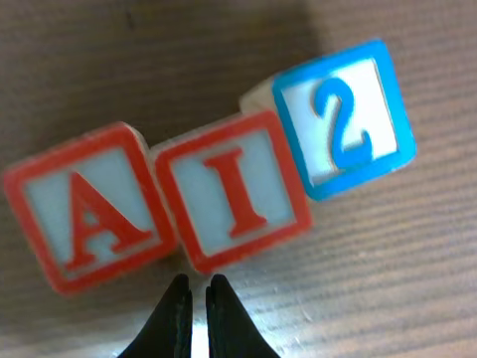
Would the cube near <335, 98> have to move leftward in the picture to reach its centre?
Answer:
Yes.
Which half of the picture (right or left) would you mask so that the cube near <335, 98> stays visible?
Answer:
Left.
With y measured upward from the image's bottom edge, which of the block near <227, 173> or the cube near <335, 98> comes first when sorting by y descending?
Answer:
The cube.
